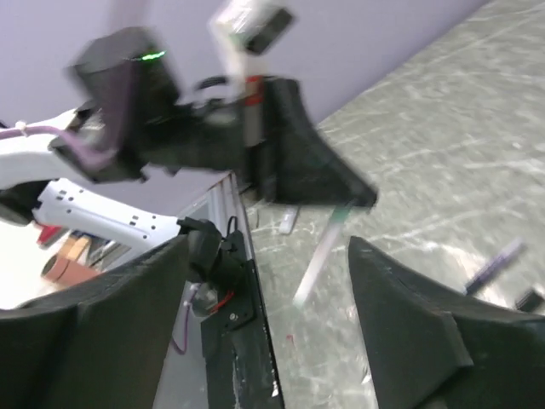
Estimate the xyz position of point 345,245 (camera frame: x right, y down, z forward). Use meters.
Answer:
(0.102, 0.066, 0.515)

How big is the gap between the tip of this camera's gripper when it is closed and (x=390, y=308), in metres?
0.070

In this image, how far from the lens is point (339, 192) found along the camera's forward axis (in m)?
0.259

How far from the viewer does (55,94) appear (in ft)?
2.012

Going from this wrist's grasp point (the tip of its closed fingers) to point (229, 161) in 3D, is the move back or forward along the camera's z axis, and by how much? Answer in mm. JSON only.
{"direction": "forward", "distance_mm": 122}

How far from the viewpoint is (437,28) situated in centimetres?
68.7

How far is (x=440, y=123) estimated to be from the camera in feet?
1.779

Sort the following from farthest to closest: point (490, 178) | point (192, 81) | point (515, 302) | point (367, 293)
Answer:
1. point (192, 81)
2. point (490, 178)
3. point (515, 302)
4. point (367, 293)

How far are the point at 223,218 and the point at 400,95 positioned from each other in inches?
17.31

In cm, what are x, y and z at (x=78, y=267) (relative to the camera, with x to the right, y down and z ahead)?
(-50.7, 16.6, 84.1)

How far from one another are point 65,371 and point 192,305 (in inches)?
23.52

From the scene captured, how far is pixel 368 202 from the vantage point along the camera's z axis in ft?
0.836

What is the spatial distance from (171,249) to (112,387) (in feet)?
0.168

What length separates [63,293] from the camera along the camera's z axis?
8.3 cm

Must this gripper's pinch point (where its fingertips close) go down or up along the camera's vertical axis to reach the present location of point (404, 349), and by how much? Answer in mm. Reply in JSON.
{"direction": "down", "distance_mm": 17}

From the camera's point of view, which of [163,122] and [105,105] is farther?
[163,122]

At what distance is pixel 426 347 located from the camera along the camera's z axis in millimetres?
68

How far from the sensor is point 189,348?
575 millimetres

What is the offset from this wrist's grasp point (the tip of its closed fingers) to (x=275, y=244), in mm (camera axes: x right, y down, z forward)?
(-1, 58, 455)

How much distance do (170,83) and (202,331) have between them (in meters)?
0.453

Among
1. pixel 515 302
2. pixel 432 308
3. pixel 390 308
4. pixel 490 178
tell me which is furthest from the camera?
pixel 490 178

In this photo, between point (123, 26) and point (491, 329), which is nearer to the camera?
point (491, 329)

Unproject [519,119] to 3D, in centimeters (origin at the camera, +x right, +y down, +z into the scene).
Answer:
(33.8, -11.6, 46.5)

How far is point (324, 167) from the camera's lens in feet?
0.843

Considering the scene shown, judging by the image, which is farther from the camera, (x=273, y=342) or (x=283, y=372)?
(x=273, y=342)

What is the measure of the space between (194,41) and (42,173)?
37.9 centimetres

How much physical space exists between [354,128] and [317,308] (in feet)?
1.177
